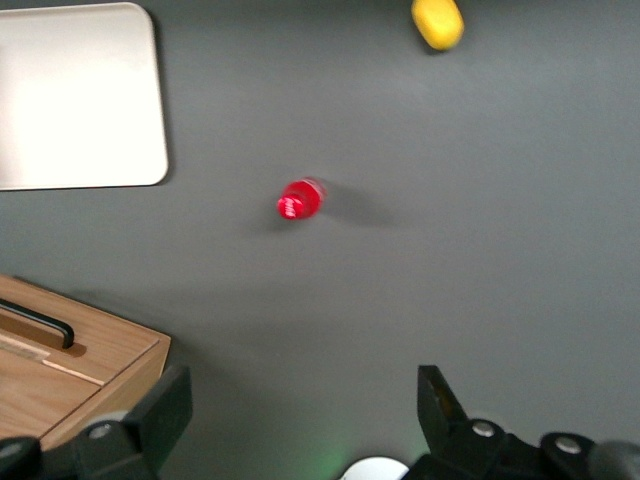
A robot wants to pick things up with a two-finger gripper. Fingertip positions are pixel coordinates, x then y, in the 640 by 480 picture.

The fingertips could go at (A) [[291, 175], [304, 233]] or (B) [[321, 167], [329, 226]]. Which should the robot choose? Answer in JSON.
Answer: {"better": "A", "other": "misses"}

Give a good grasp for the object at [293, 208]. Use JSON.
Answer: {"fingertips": [[284, 183], [315, 220]]}

